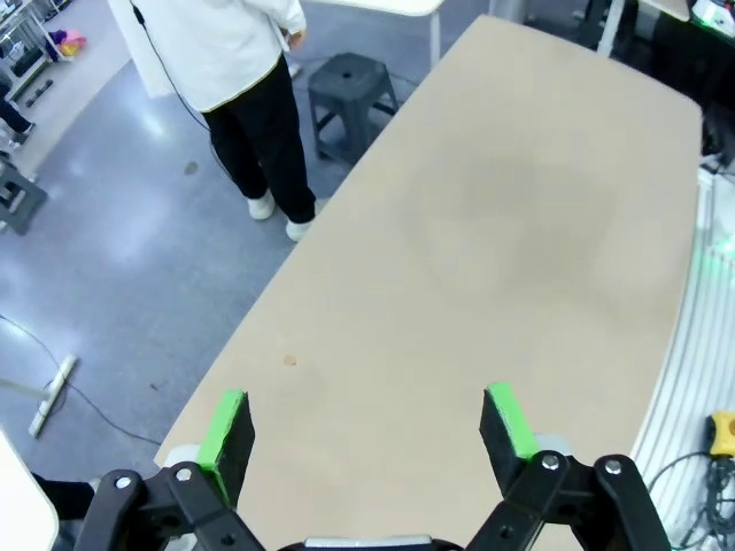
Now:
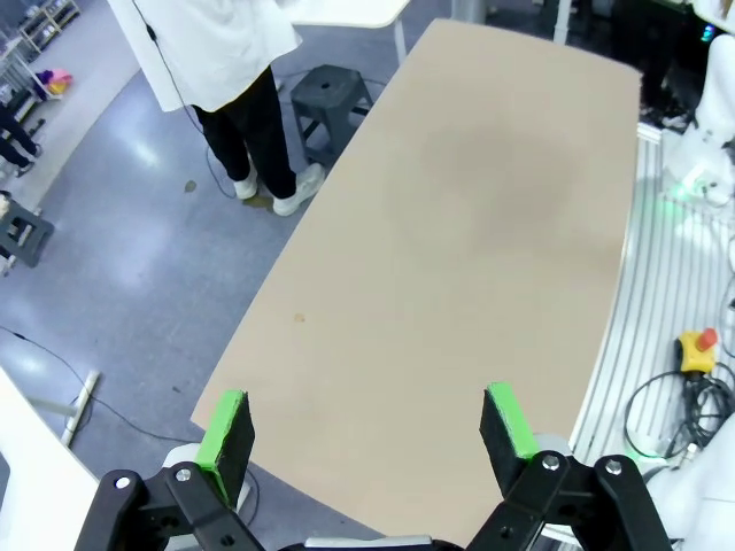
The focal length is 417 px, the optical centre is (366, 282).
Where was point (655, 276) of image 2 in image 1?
[696, 342]
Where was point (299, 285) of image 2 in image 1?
[293, 319]
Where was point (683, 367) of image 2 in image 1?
[713, 451]
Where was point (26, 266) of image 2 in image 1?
[15, 234]
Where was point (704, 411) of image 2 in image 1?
[724, 495]
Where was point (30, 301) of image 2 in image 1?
[15, 270]
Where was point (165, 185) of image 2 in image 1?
[166, 164]
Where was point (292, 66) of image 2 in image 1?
[313, 50]
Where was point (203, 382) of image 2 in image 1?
[183, 382]
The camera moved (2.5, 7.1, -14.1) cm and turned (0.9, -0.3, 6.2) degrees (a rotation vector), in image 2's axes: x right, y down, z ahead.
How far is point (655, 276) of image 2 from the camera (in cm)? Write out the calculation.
Match in image 1: (696, 342)
Lens distortion: too large to triangulate
Depth ≈ 77.2 cm
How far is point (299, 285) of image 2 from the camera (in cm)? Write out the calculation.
Match in image 1: (293, 319)
Lens distortion: small
Corrected for the turn = (293, 319) rotated by (-0.9, 0.3, -6.2) degrees = (300, 333)
Disparity in y = 333 − 285 = 48 px
Pixels from centre = 333 − 282 = 51 px
Depth = (focal length × move down − pixels from centre × move ahead) ÷ disparity = (417 × 7.1 − 51 × (-14.1)) ÷ 48 = (2960.7 − (-719.1)) ÷ 48 = 3679.8 ÷ 48 = 76.7 cm
